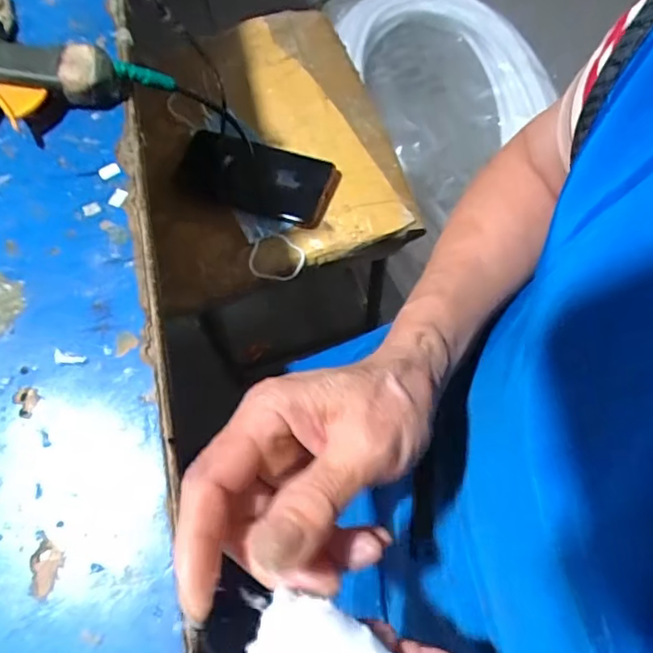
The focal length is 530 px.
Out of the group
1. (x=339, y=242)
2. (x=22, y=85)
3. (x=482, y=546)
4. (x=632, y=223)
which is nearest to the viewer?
(x=632, y=223)

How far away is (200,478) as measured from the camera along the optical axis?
7.26 inches

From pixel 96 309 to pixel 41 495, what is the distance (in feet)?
0.333

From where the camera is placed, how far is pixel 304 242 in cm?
55.8

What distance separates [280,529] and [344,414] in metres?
0.048

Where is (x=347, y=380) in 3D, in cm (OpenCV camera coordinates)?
(0.8, 2.1, 20.7)

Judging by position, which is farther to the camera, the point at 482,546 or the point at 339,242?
the point at 339,242

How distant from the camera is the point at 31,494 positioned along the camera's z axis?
26.6 cm

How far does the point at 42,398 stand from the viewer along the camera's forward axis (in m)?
0.282

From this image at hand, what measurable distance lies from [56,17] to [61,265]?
21.0 cm

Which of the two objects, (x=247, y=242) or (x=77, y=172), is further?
(x=247, y=242)

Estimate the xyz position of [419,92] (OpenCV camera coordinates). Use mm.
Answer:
(203, -510, 1155)

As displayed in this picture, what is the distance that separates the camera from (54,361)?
11.34 inches

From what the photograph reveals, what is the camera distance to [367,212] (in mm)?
571

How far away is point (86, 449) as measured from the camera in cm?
27.5

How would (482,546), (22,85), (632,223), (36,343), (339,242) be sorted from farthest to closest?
1. (339,242)
2. (22,85)
3. (36,343)
4. (482,546)
5. (632,223)

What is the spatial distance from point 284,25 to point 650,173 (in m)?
0.606

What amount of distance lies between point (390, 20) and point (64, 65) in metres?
1.042

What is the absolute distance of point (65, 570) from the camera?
0.830 ft

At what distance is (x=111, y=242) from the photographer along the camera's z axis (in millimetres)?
317

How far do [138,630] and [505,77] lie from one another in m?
1.225

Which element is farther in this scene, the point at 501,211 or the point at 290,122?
the point at 290,122

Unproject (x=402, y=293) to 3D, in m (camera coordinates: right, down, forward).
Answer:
(0.146, -0.063, 1.024)
